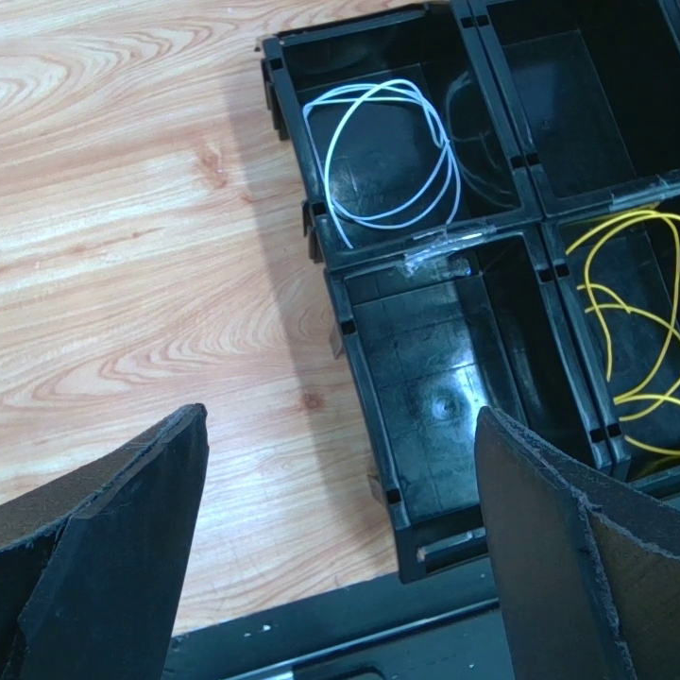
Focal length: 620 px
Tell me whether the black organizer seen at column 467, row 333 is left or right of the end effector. right
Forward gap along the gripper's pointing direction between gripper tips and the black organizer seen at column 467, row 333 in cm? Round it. 18
